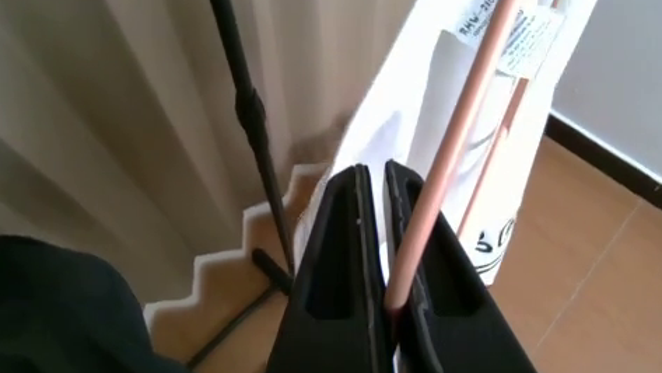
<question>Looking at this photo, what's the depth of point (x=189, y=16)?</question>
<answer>It's roughly 0.748 metres from the lens.</answer>
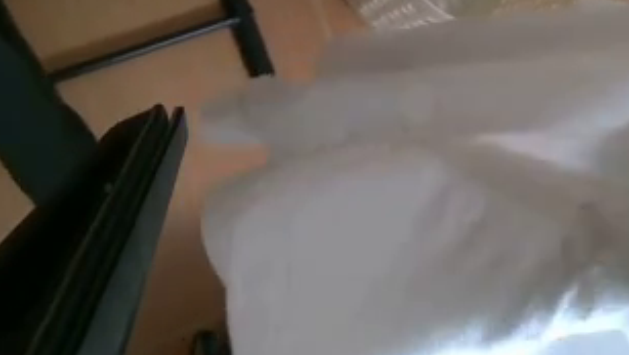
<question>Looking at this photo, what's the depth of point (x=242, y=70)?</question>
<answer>It's roughly 1.125 metres from the lens.</answer>
